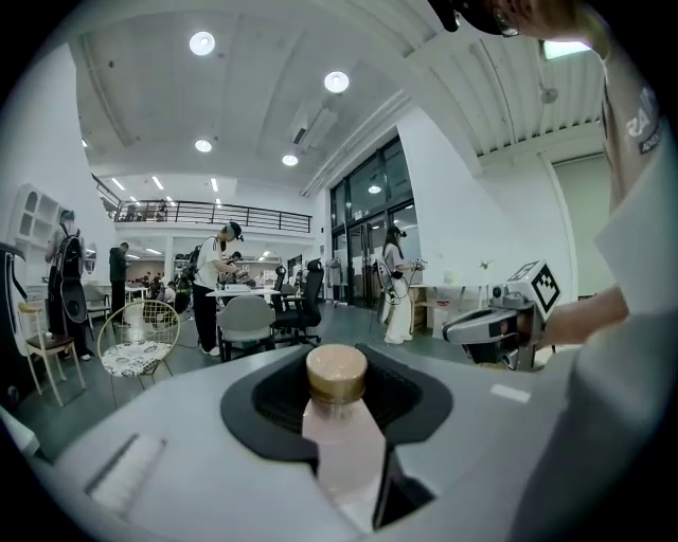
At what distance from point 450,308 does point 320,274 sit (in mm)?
2184

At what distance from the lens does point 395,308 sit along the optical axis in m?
2.043

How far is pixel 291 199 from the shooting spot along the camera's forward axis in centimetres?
610.2

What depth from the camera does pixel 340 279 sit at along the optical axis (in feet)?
17.625

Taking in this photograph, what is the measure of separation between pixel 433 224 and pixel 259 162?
595.1cm

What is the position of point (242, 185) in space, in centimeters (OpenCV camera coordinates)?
(-365.5, -322.3, 518.3)

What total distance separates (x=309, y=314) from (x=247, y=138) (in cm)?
564.6

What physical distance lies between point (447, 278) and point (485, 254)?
0.740 metres

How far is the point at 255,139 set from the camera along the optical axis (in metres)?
3.913

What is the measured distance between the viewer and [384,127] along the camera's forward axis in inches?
134.75

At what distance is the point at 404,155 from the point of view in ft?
11.633

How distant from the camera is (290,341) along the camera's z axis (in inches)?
72.47

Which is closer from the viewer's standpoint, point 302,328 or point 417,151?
point 302,328

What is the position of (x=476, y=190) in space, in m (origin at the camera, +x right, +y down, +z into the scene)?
(2.227, -1.286, 1.936)

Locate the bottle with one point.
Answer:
(341, 434)

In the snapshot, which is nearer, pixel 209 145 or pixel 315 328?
pixel 315 328

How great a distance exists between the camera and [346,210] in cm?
536.1
